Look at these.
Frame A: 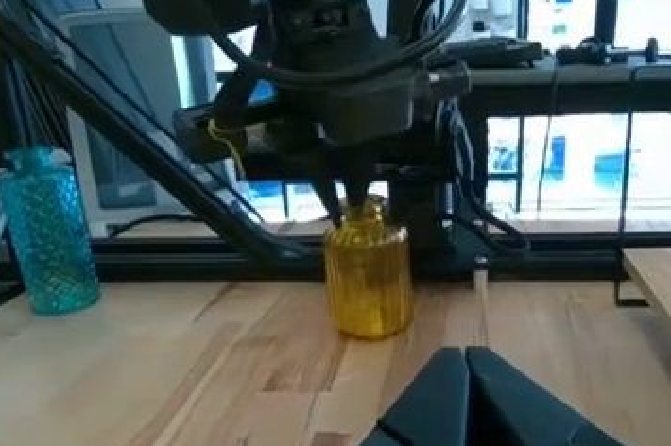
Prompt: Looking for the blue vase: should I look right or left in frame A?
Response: left

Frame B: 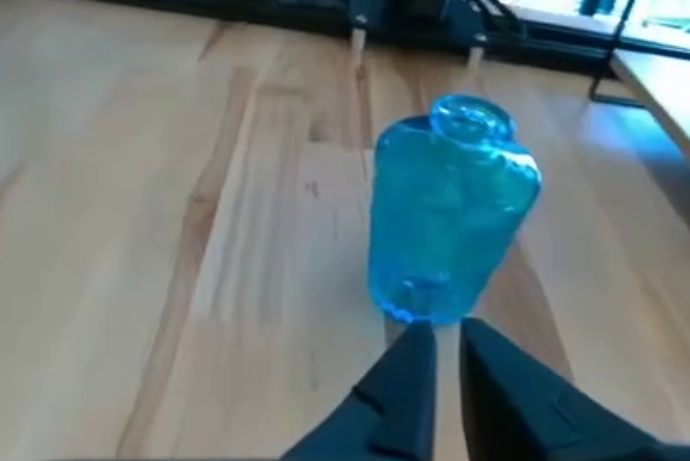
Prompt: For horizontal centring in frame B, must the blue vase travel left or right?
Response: left

